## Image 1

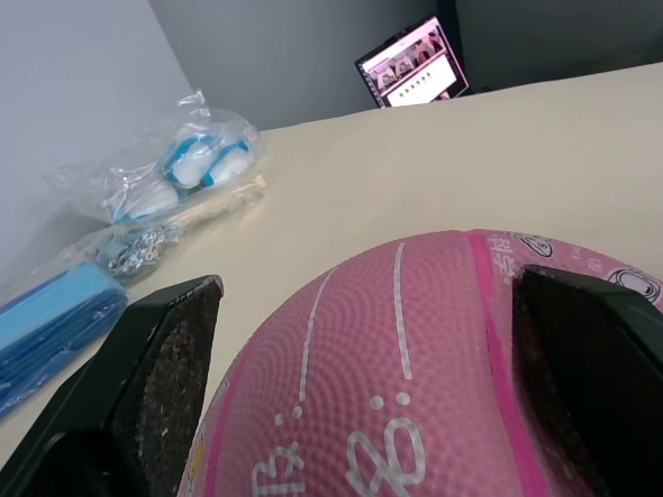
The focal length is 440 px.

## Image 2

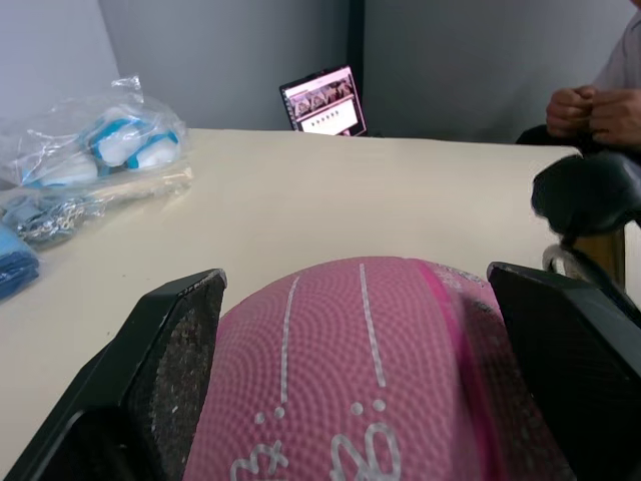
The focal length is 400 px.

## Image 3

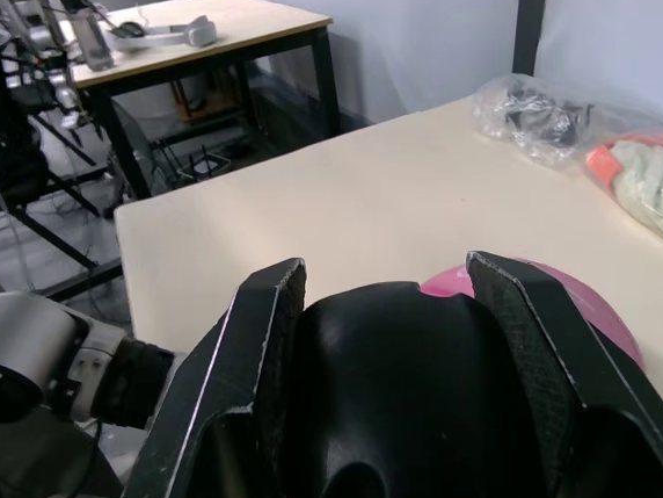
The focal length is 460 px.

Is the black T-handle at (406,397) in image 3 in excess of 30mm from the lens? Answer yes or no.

yes

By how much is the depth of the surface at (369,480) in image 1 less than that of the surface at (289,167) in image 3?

757mm

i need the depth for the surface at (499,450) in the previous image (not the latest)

roughly 75mm

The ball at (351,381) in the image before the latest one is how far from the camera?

roughly 79mm

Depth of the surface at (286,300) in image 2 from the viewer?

roughly 107mm

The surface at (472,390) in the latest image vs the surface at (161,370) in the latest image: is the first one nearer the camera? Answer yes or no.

yes

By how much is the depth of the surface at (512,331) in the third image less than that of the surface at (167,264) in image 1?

383mm

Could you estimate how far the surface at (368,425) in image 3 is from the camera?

roughly 65mm

